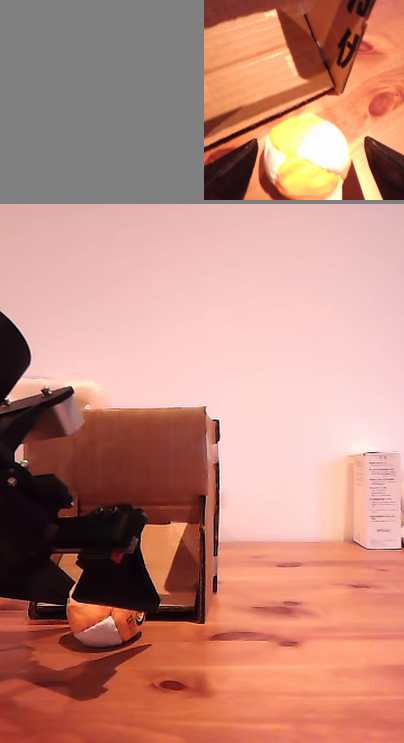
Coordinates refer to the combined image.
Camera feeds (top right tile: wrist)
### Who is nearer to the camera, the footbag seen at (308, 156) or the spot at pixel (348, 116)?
footbag seen at (308, 156)

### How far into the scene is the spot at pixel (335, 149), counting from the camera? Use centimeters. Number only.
10.3

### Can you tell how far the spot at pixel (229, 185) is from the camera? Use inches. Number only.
3.6

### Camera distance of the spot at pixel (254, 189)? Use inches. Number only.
5.3

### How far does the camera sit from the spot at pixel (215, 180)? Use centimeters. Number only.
8.0

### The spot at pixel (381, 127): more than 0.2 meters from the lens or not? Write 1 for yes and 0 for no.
0

